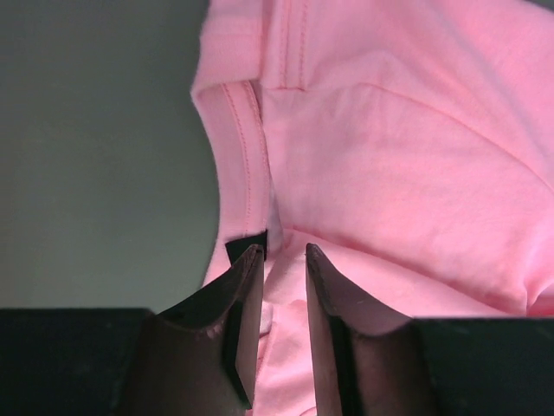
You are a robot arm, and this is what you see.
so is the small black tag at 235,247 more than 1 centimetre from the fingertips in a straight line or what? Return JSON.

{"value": true}

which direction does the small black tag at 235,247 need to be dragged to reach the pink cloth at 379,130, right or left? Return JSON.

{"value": "right"}

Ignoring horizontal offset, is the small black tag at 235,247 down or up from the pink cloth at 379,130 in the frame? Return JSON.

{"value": "down"}

